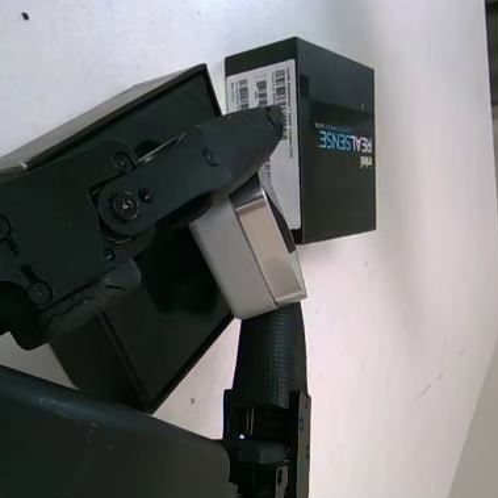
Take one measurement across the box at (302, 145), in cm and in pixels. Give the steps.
True size ≈ 8.8 cm
Opposite edges: (298, 38), (306, 241)
Apparent size = sqrt((306 - 298)^2 + (241 - 38)^2) = 203 px
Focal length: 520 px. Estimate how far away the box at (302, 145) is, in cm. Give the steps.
Distance = focal length * true size / apparent size = 520 * 8.8 / 203 = 22.5 cm
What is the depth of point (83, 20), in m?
0.179
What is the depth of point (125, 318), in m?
0.159
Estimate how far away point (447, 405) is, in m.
0.575
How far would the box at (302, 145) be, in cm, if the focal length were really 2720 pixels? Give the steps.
Distance = focal length * true size / apparent size = 2720 * 8.8 / 203 = 117.9 cm
